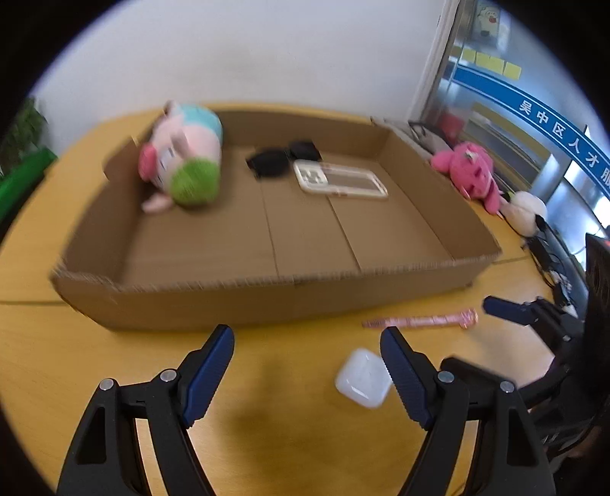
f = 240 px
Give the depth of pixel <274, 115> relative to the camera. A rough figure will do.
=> It's 0.34m away.
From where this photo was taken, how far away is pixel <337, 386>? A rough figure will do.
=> I'd say 0.16m.
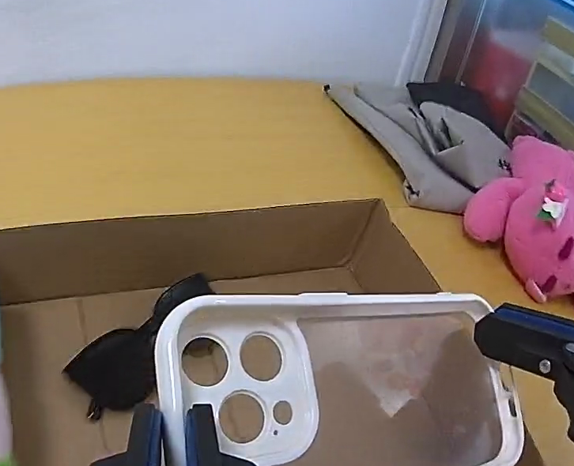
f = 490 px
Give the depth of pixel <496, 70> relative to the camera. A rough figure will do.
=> It's 0.95m away.
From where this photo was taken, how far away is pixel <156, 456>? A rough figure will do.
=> I'd say 0.09m.
